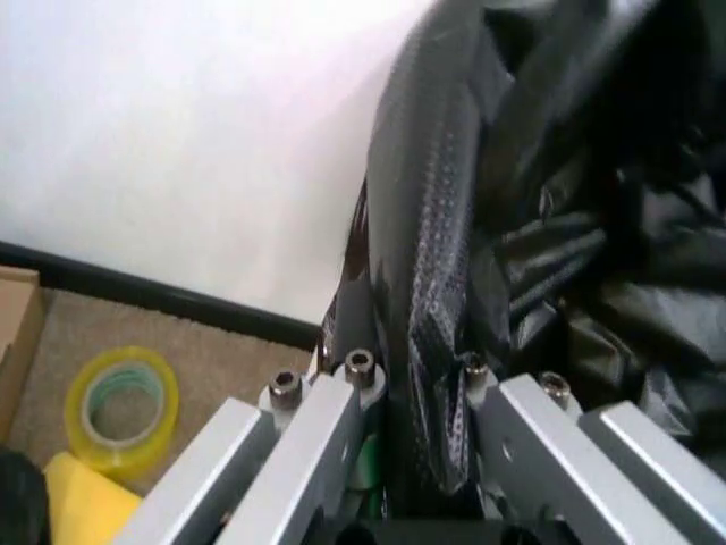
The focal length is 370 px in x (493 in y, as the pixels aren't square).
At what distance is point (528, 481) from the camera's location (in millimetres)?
76

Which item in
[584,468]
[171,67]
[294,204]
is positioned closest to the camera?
[584,468]

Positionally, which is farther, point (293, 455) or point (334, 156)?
point (334, 156)

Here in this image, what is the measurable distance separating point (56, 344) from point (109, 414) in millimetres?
105

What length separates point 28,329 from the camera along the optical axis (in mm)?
451

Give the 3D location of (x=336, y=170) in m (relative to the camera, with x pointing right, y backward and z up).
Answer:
(-0.027, -0.432, 0.089)

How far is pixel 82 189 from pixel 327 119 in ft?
0.959

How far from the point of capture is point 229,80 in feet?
1.177

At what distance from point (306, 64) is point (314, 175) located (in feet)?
0.335

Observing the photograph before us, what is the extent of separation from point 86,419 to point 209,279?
0.621ft

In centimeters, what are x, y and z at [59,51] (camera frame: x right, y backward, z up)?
(-27.5, -33.8, 15.1)

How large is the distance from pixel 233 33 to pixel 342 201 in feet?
0.606

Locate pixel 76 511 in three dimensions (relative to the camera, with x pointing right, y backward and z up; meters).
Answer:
(-0.303, -0.393, -0.193)

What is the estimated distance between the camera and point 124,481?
1.432ft

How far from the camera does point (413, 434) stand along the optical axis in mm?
87

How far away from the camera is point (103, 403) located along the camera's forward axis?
46.4 centimetres

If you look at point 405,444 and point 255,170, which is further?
point 255,170

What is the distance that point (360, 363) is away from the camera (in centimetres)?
9.6

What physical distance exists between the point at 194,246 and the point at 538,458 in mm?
490

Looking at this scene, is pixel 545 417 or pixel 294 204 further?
pixel 294 204

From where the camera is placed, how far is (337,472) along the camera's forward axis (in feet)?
0.257

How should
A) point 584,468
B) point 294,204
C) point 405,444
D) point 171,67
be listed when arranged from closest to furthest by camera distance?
point 584,468 < point 405,444 < point 171,67 < point 294,204

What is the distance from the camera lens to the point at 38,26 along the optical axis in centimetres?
32.7
